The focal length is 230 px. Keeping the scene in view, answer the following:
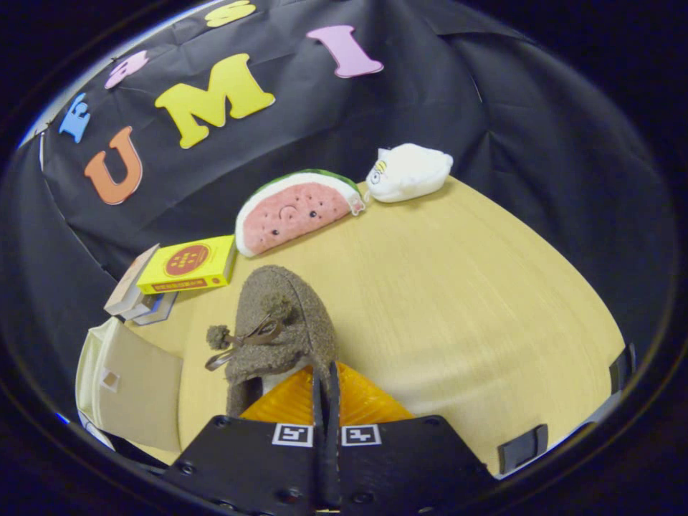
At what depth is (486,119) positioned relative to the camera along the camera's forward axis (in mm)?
553

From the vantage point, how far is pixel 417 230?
0.429 m

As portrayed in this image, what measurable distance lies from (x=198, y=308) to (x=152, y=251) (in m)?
0.333

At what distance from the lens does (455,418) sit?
168 millimetres

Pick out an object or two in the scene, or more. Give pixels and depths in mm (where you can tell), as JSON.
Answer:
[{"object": "white plush", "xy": [408, 172], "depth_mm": 431}, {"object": "yellow wooden table", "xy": [465, 301], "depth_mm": 283}, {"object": "watermelon plush", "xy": [293, 211], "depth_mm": 461}, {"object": "yellow book", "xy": [189, 264], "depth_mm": 469}, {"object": "pale box", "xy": [121, 380]}, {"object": "fuzzy brown-grey shoe", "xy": [282, 322]}]

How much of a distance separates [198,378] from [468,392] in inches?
16.43

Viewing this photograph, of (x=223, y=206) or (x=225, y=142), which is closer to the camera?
(x=225, y=142)

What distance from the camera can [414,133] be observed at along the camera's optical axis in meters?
0.670

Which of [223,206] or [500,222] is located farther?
[223,206]

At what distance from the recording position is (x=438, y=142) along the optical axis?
700 millimetres

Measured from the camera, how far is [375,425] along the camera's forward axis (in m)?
0.064

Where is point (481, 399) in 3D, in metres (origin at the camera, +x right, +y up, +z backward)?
(0.159, -0.182, -0.174)

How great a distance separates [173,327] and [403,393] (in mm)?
507

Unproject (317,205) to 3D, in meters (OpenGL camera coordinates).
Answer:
(-0.055, 0.125, -0.465)

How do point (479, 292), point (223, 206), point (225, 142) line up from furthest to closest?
point (223, 206) > point (225, 142) > point (479, 292)

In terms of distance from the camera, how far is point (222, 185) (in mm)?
665

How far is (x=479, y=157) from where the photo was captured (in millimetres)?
673

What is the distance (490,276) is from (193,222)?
902mm
